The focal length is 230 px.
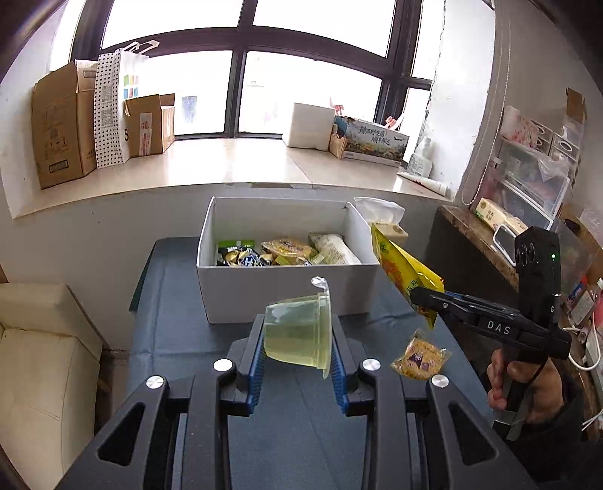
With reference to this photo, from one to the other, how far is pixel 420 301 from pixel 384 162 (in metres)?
0.83

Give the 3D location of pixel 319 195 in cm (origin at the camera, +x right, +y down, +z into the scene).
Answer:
(5.1, -15.6, 53.7)

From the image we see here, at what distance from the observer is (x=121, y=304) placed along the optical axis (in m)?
0.57

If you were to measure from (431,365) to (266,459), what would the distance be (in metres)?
0.28

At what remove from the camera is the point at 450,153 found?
645 mm

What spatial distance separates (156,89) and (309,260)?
0.95 meters

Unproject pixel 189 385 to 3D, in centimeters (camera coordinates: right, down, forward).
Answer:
(-3.6, 4.2, 6.4)

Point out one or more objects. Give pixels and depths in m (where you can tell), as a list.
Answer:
- white box (286, 290): 0.320 m
- slate-blue tablecloth (180, 301): 0.363 m
- orange-yellow small packet (420, 358): 0.317 m
- white bag (113, 109)

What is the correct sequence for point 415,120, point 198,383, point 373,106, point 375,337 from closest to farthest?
1. point 198,383
2. point 375,337
3. point 415,120
4. point 373,106

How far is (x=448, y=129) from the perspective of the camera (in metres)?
0.62

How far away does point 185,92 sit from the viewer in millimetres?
685

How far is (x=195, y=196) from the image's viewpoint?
452 mm

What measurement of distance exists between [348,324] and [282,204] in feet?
0.86

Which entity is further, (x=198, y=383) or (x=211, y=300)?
(x=211, y=300)

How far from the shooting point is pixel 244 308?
0.33 meters

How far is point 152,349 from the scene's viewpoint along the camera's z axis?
282 millimetres

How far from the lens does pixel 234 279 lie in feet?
0.95
